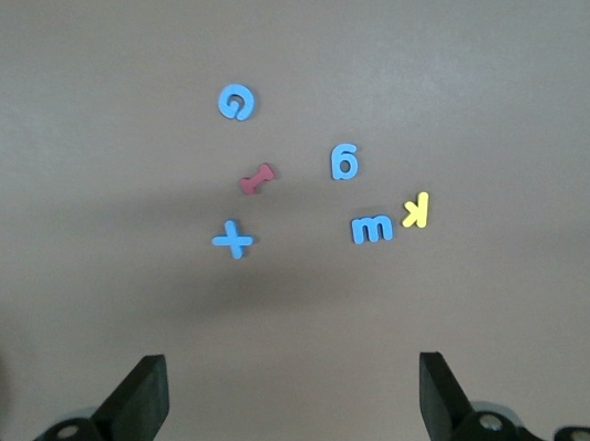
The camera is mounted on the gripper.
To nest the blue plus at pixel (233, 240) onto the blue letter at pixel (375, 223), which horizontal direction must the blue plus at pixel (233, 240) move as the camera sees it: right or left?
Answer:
right
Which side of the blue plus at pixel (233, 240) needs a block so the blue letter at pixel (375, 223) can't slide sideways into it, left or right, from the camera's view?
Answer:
right
